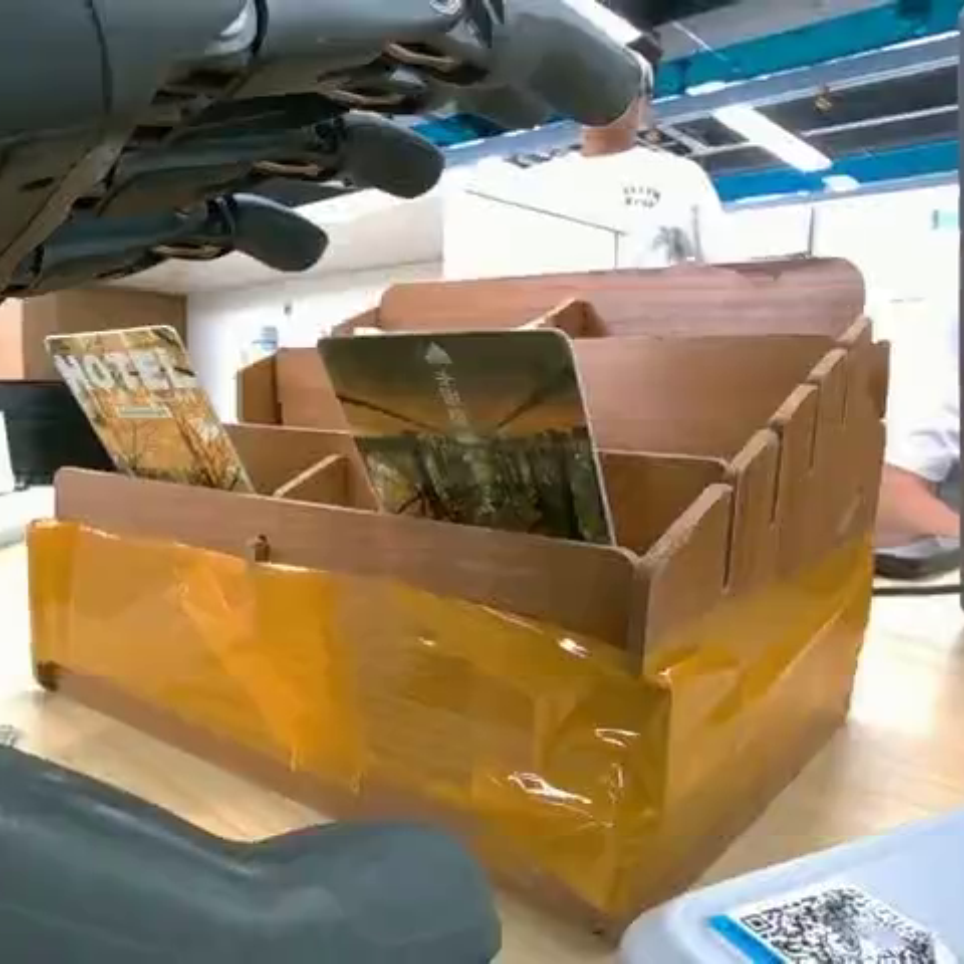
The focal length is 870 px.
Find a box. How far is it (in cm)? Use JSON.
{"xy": [569, 697], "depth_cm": 15.0}
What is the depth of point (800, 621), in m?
0.199
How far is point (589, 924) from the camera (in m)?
0.156
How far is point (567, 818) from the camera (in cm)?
15.3
